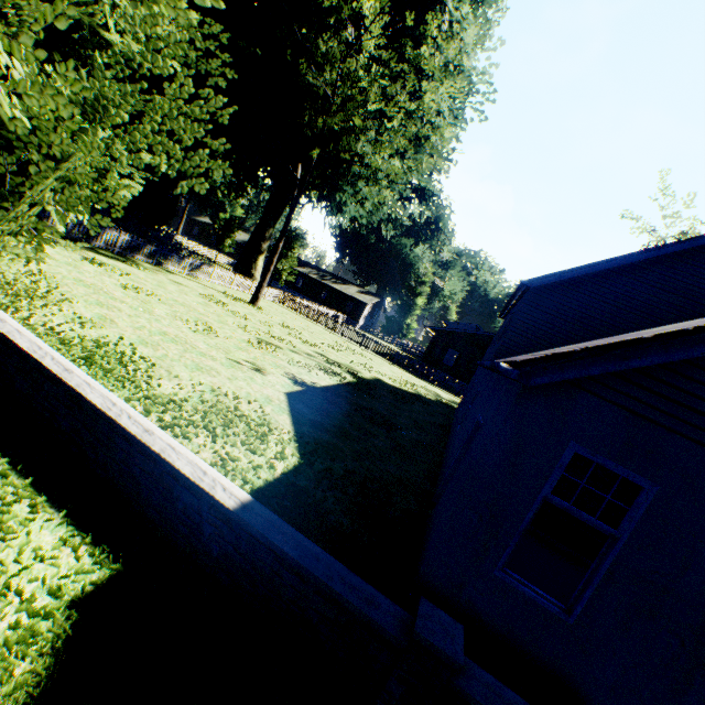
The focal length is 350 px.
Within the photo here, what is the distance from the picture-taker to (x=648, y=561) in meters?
4.24

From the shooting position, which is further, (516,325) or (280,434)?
(516,325)

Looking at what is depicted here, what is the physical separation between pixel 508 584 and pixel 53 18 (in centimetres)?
705

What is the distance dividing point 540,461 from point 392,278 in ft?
219

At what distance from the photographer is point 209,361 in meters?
9.98

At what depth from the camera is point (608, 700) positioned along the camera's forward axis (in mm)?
4328

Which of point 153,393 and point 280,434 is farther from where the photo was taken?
point 280,434

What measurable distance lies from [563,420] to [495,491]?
1306 mm

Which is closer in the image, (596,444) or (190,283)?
(596,444)

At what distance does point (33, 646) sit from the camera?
2539 mm

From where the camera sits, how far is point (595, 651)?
14.4ft

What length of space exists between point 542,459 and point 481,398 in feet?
16.2

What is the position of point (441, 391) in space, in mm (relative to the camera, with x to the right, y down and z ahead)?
(7370, 3250, 29297)

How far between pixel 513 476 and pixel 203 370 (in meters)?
7.55

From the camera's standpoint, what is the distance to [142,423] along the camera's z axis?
421cm

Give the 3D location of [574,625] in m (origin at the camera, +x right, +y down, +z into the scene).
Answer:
(2.81, 3.45, 4.46)

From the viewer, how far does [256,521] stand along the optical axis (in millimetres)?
3598

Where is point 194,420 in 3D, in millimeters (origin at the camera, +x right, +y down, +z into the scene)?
(-2908, 1246, 6484)

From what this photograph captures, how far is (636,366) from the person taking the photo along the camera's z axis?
3.98 metres

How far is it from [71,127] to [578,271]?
14736 mm

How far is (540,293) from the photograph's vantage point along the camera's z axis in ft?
44.8

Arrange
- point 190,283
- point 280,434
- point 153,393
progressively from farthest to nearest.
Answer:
1. point 190,283
2. point 280,434
3. point 153,393

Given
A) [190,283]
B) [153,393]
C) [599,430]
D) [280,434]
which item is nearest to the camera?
[599,430]
